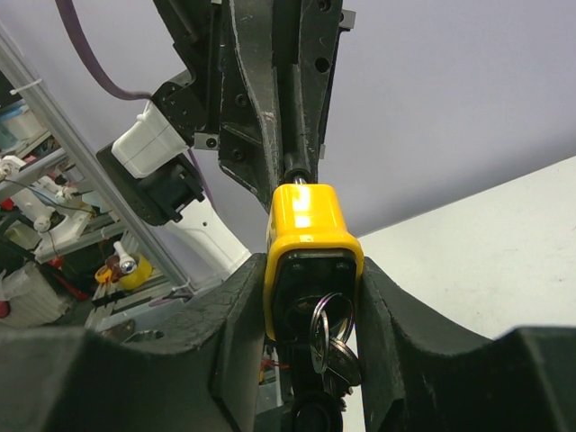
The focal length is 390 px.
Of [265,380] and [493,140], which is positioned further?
[493,140]

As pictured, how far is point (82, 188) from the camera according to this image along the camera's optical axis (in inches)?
39.18

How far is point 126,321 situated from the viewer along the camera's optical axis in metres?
0.95

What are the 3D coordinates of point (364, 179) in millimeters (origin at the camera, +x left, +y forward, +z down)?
(-168, 851, -80)

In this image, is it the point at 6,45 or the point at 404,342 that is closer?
the point at 404,342

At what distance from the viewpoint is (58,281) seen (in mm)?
2563

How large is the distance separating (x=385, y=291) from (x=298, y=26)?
0.15 meters

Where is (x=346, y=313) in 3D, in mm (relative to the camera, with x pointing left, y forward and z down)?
(-18, 118, 30)

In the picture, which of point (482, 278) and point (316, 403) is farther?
point (482, 278)

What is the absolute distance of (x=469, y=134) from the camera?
2.663ft

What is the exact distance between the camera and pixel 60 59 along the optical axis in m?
0.67

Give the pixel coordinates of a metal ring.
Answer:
[321, 328]

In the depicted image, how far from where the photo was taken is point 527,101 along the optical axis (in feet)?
2.56

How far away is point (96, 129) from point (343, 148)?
468 millimetres

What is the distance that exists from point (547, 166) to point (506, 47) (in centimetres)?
31.6

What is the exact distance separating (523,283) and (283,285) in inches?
25.83

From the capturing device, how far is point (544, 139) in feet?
2.74

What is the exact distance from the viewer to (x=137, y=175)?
51.4 cm
